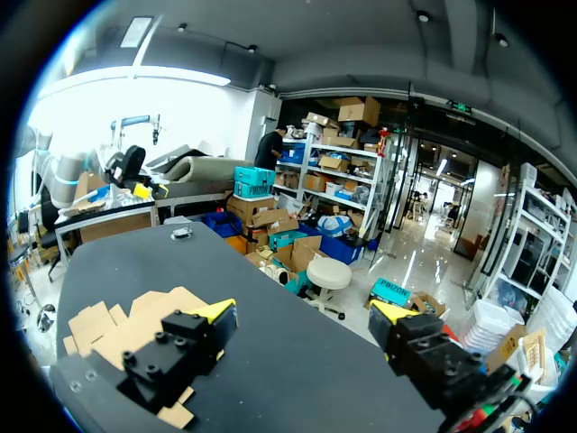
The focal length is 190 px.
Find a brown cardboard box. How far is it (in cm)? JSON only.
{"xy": [243, 207], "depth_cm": 200.4}
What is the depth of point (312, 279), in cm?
124.2
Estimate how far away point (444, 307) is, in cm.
126.0
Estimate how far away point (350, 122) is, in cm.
225.1
